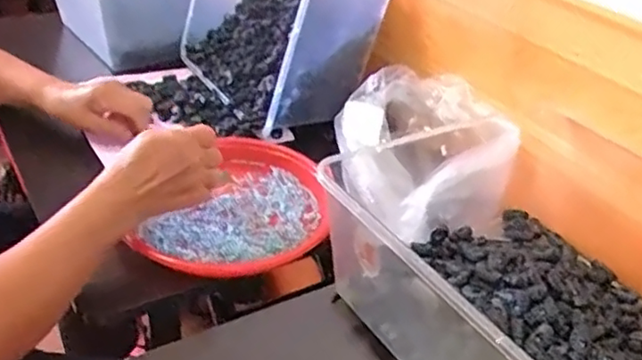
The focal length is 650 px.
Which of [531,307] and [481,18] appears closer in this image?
[531,307]

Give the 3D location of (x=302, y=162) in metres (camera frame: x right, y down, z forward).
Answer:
(-0.023, -0.022, 0.825)

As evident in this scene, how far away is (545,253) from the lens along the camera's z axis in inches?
26.27

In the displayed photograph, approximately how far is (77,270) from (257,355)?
174 millimetres

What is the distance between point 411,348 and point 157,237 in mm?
287

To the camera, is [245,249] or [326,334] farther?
[245,249]

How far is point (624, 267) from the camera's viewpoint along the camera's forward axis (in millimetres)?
678

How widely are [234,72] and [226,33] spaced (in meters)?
0.083

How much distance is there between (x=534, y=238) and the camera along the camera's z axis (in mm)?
701

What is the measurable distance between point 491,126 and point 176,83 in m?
0.495

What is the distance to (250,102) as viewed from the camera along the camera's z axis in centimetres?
90.0

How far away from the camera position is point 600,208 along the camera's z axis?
2.251ft

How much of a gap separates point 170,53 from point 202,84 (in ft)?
0.621

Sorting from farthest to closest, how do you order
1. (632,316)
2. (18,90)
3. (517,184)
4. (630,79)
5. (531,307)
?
(18,90) > (517,184) > (630,79) > (632,316) > (531,307)

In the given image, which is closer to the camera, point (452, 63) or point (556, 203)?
point (556, 203)

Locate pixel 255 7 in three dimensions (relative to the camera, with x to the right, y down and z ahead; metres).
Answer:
(-0.103, -0.272, 1.025)

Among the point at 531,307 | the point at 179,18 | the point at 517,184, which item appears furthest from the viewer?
the point at 179,18

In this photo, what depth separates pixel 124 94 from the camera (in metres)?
0.812

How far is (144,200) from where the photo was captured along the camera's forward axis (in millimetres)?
627

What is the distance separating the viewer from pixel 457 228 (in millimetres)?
705

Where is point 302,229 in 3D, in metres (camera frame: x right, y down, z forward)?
(-0.020, 0.055, 0.718)

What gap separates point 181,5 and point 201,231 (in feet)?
1.792

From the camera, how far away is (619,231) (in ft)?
2.215
